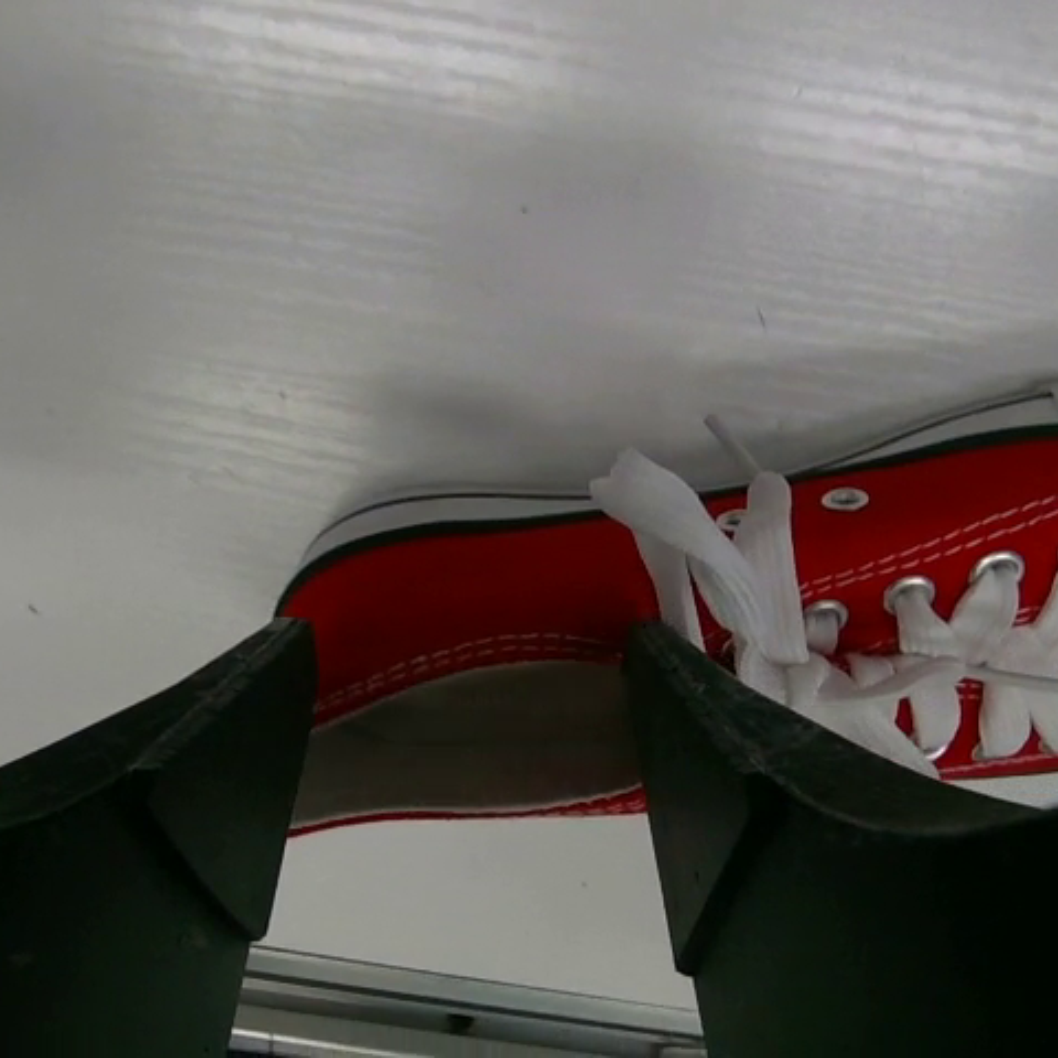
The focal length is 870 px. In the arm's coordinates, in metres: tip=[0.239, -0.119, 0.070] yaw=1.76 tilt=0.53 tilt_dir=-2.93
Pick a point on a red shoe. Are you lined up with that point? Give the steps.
Red shoe: pixel (1032, 516)
Spot straight below the gripper: (471, 605)
Offset right in the picture ≈ 0.104 m
Offset up in the picture ≈ 0.015 m
Picture right, in the arm's axes = (cos(yaw), sin(yaw)) = (cos(1.76), sin(1.76)) = (-0.188, 0.982)
Picture up, in the arm's axes = (-sin(yaw), cos(yaw)) = (-0.982, -0.188)
Move = offset right * picture right + offset up * picture up = 0.104 * (-0.188, 0.982) + 0.015 * (-0.982, -0.188) = (-0.034, 0.099) m
Goal = tip + move = (0.239, -0.119) + (-0.034, 0.099) = (0.205, -0.020) m
Length of the move = sqrt((-0.034)^2 + 0.099^2) = 0.105 m
Lined up (within 0.02 m)? 0.105 >= 0.02, so no
